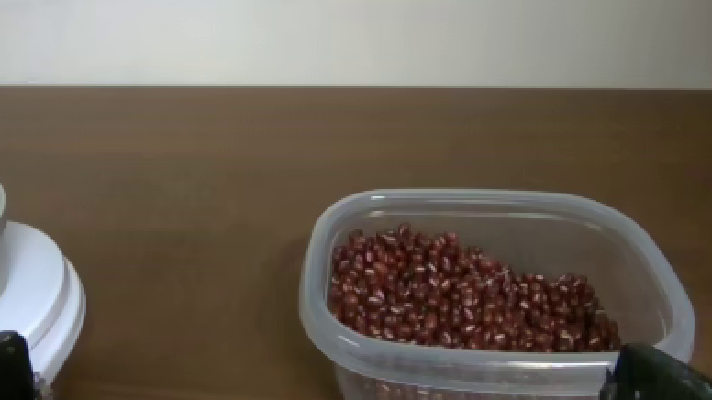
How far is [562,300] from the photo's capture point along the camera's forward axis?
1.007ft

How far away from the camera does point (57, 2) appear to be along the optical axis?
1.911 feet

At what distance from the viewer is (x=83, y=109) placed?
1.906 feet

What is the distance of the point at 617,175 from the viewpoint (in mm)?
476

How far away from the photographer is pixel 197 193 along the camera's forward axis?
0.453 m

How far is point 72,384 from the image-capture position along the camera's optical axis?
1.005ft

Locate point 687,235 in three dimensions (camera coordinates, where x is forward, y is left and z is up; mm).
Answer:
(413, -222, -23)

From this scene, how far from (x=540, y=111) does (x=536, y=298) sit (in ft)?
1.034

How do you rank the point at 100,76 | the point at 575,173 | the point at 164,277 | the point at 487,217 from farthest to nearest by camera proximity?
the point at 100,76, the point at 575,173, the point at 164,277, the point at 487,217

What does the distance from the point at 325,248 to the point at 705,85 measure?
1.687 feet

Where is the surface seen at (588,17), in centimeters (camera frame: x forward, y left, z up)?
(57.7, -22.5, 17.8)

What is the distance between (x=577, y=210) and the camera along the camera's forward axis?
30.7 centimetres

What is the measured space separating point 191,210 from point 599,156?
33.1 centimetres

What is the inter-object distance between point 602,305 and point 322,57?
39.5 centimetres

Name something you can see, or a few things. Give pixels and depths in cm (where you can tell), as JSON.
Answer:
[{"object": "beans", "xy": [468, 288], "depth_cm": 28.7}, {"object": "clear plastic tub", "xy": [500, 380]}]

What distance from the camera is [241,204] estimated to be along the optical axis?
1.448ft

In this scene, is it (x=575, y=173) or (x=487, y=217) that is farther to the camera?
(x=575, y=173)

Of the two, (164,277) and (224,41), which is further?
(224,41)
